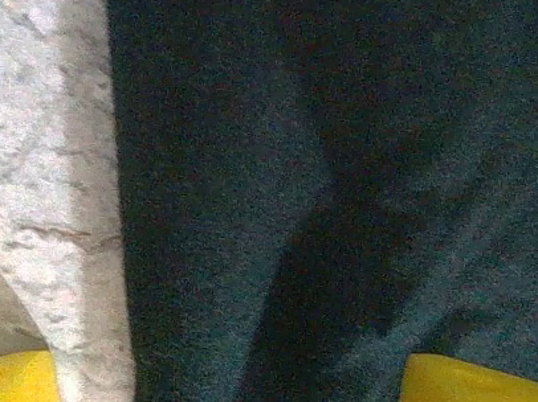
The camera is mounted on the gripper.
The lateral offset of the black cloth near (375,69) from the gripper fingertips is 2.2 cm to the right.
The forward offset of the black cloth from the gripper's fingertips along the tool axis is 0.9 cm.
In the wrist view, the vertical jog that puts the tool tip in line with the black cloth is 5.4 cm up.
